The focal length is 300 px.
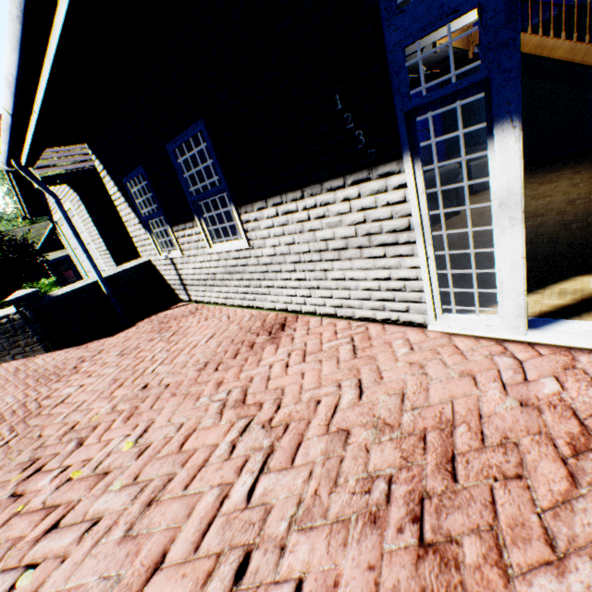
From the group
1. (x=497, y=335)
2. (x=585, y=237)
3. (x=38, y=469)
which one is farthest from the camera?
(x=585, y=237)

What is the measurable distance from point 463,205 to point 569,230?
7.97 feet

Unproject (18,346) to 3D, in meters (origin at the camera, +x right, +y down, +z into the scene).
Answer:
(-5.01, 0.91, 5.33)

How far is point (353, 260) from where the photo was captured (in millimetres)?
3027

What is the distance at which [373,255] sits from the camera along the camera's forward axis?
9.37 feet

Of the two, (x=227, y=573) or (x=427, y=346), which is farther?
(x=427, y=346)

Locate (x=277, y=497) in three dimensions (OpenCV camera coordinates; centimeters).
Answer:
(-11, 119, 174)

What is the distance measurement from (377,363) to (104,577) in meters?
2.24

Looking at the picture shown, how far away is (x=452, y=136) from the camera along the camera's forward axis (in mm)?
10320

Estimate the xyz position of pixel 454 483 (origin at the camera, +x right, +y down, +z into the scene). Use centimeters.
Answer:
(83, 98, 155)

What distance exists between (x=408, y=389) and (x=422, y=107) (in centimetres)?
205

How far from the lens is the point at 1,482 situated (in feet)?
8.30

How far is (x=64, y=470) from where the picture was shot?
96.7 inches

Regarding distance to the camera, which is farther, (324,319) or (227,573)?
(324,319)

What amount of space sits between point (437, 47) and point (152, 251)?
703cm

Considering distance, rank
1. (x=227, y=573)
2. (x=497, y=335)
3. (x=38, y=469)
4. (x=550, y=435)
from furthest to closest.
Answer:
(x=38, y=469) → (x=497, y=335) → (x=550, y=435) → (x=227, y=573)

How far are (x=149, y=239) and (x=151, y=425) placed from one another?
14.8 ft

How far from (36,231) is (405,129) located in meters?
47.4

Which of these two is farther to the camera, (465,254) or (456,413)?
(465,254)

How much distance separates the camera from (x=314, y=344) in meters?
3.25

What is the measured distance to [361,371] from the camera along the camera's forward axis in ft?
8.54

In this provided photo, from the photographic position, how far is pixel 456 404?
2.01 metres

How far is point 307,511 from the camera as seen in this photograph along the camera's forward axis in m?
1.62
